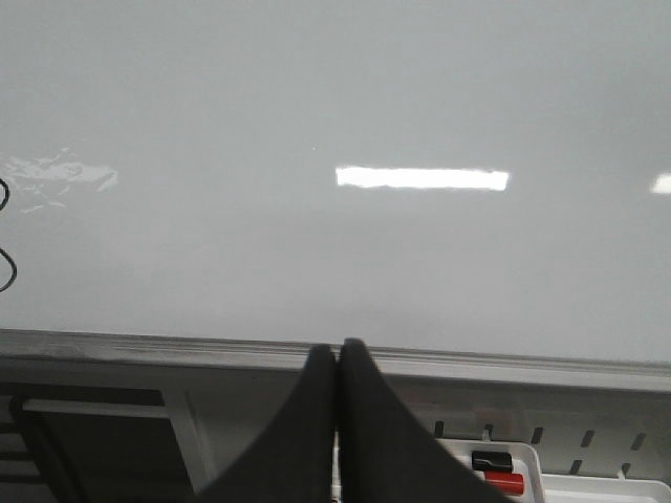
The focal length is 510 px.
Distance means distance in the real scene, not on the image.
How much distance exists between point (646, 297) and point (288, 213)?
8.96 inches

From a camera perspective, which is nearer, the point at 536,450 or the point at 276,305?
the point at 276,305

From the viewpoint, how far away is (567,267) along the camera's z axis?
1.050 ft

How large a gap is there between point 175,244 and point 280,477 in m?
0.297

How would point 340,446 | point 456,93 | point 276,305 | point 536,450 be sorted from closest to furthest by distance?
point 340,446 < point 456,93 < point 276,305 < point 536,450

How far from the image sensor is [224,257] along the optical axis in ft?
1.120

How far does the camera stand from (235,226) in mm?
338

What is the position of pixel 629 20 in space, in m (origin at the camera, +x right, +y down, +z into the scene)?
(0.167, -0.127, 0.298)

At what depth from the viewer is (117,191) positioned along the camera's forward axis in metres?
0.345

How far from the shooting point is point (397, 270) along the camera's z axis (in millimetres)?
331

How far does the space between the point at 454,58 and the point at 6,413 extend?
474 millimetres

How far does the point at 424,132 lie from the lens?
319 mm

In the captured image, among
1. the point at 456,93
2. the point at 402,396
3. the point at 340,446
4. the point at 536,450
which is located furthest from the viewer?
the point at 536,450

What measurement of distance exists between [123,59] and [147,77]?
0.063 feet

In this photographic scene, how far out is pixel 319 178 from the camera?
0.329m

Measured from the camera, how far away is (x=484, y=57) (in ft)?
1.014

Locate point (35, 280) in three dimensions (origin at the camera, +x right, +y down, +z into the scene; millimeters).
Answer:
(-210, 28, 357)

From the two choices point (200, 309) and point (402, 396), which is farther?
point (402, 396)

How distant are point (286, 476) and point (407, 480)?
0.050ft

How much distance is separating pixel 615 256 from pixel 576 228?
29 millimetres

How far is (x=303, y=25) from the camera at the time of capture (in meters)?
0.319

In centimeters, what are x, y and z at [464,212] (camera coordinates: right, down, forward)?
(7.9, -1.8, 32.2)

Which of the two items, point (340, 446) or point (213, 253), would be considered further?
point (213, 253)
